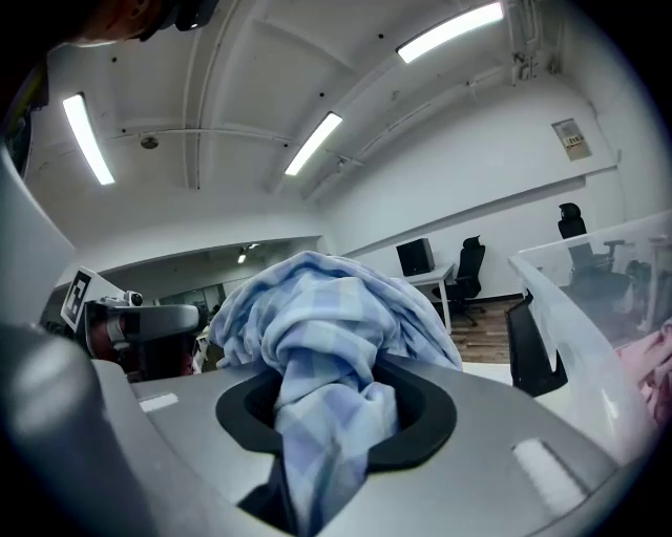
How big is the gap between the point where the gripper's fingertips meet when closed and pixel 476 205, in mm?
2778

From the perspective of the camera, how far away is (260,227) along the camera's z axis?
10.005ft

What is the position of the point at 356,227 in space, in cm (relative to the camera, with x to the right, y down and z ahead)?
(45.8, -103.0, 344.3)

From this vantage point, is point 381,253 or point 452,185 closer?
point 452,185

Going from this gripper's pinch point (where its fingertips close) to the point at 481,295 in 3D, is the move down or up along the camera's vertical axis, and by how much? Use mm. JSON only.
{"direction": "down", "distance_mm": 299}

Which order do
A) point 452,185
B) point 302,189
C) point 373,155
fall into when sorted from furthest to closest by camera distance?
point 302,189, point 373,155, point 452,185

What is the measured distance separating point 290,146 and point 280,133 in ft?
1.08

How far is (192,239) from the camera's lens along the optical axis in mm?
2174

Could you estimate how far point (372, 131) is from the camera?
2095mm

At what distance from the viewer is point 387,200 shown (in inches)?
108.01

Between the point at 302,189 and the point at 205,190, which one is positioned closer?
the point at 205,190

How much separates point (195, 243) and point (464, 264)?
14.259 feet

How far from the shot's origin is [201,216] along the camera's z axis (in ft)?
7.52

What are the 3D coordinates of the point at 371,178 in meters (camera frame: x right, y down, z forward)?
(0.702, -1.885, 2.850)

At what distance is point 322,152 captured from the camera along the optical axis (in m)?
2.58

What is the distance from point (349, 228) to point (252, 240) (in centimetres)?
212.7

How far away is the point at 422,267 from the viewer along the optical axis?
7.007 feet

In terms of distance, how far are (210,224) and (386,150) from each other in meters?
3.53

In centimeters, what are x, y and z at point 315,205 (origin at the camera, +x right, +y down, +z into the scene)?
(-55.3, -184.3, 406.7)

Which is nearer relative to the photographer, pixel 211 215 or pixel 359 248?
pixel 211 215

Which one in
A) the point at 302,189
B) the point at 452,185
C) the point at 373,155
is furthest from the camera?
the point at 302,189

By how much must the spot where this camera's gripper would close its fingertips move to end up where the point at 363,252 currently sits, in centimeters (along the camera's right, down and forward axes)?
(64.9, -53.3, 348.9)

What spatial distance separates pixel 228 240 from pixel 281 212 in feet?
4.48

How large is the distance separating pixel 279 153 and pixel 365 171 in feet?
5.59

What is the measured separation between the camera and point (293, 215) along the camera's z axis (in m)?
3.59

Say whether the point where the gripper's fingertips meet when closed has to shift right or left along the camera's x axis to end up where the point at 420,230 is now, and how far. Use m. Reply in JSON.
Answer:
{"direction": "right", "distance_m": 1.485}

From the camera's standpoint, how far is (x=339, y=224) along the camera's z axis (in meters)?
3.79
